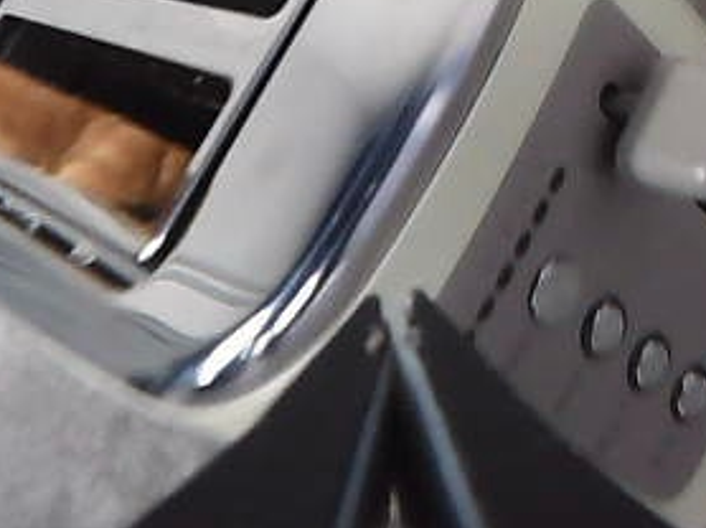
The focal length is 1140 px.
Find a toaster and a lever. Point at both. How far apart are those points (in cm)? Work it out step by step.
Toaster: at (430, 74), depth ≈ 21.4 cm
Lever: at (699, 120), depth ≈ 22.6 cm
Difference across the image ≈ 5.4 cm
Depth difference = 22.6 − 21.4 = 1.2 cm
Total distance = √(difference across the image² + depth difference²) = √(5.4² + 1.2²) = 5.5 cm
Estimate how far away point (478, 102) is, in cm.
21.6
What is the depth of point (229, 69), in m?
0.251
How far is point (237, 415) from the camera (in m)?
0.217
